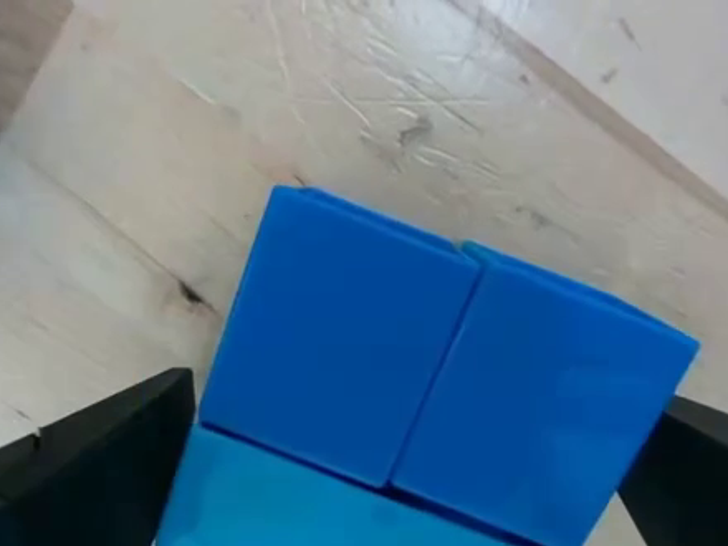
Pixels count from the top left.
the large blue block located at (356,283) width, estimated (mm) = 30
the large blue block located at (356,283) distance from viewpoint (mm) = 75
